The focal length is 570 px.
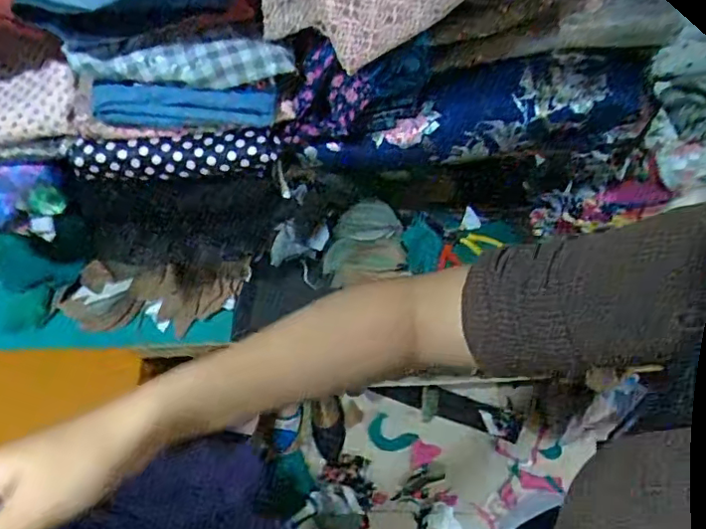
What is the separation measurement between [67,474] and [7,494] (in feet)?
0.089

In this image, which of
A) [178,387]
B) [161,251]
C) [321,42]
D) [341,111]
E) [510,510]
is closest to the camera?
[178,387]

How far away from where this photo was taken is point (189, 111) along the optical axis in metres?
0.616

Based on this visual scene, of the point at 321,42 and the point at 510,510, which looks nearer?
the point at 321,42

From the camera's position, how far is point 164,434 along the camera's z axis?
0.331 metres

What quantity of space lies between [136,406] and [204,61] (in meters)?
0.392

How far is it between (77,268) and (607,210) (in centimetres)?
86.6

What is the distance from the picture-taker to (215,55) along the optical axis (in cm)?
58.4

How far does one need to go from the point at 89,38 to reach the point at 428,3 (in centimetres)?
32.4

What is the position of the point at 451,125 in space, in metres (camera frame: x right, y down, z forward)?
(0.118, -0.166, 0.684)

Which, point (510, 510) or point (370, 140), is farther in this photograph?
point (510, 510)

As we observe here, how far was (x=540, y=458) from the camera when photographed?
128.3 centimetres

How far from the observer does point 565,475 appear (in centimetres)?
125.1

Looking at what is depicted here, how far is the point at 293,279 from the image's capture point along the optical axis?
92.0cm

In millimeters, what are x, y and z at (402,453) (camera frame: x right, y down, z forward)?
(114, 437, 1325)

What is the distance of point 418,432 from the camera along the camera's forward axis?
4.410 feet

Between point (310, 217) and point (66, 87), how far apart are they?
385 millimetres

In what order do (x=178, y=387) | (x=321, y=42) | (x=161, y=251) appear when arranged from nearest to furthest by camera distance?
1. (x=178, y=387)
2. (x=321, y=42)
3. (x=161, y=251)

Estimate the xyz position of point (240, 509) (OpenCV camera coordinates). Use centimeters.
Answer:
(-24.3, 52.7, 123.4)

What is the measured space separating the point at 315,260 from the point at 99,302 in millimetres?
355

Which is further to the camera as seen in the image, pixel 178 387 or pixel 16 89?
pixel 16 89

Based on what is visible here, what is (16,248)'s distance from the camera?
992mm

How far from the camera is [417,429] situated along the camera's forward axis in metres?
1.345
